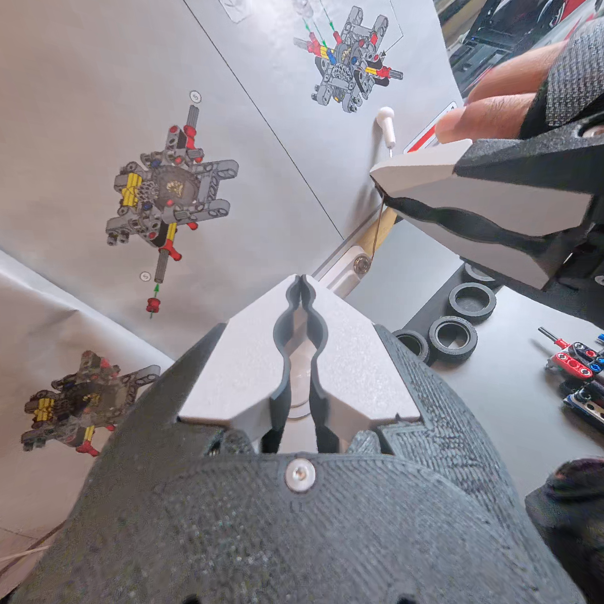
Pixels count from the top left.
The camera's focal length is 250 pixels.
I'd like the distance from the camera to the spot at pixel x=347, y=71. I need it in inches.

5.4 in.

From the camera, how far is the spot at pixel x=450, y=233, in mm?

127 mm.

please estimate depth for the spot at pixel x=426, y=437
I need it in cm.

6.1 cm.

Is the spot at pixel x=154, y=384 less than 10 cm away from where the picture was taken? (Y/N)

Y.

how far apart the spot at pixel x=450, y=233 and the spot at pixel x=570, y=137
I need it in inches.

2.5 in.

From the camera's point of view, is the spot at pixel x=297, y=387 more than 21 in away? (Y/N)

N.

